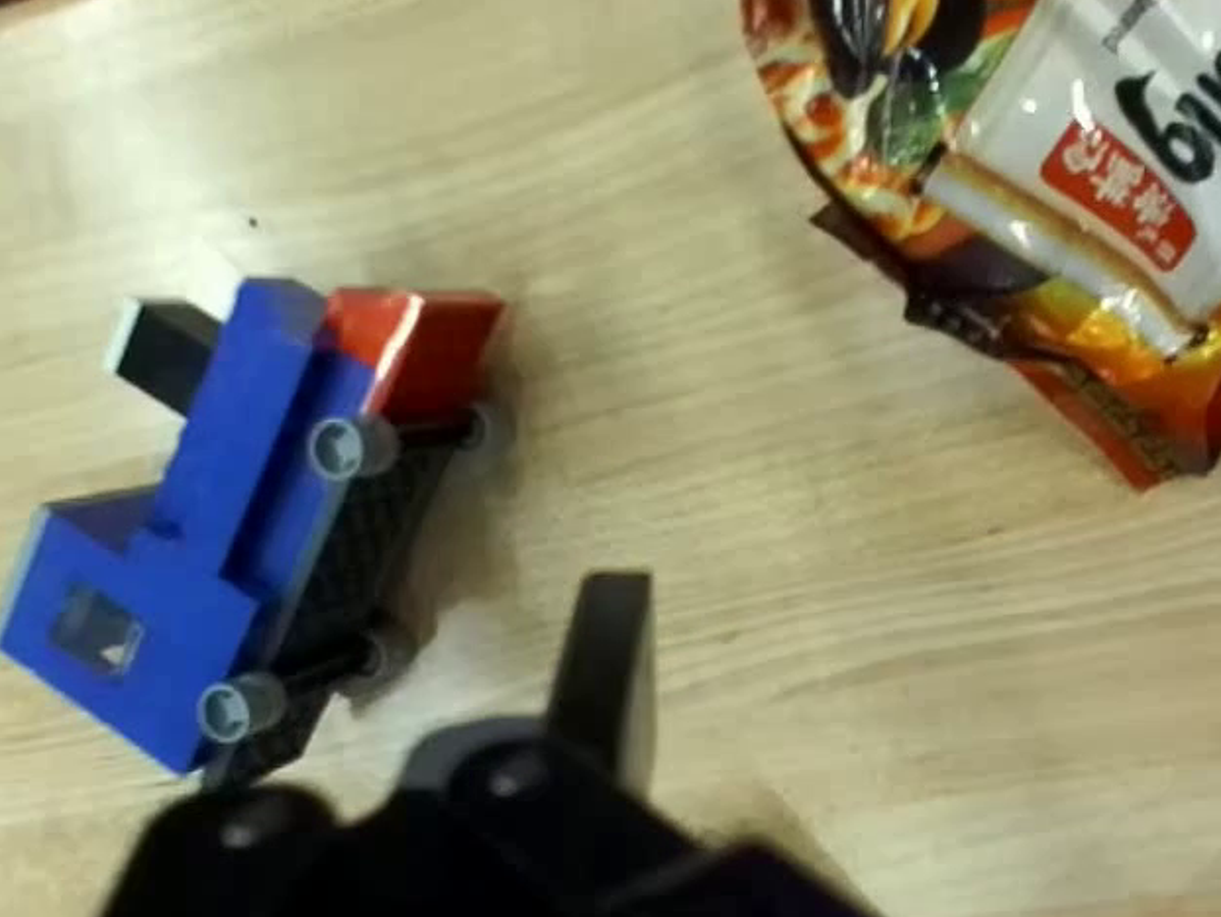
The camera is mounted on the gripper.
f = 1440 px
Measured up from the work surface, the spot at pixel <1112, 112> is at 4.0cm.
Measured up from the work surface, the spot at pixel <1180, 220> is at 4.1cm.
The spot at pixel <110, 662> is 4.8cm above the work surface.
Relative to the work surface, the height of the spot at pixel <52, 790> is 0.0cm.
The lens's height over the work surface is 28.6cm.
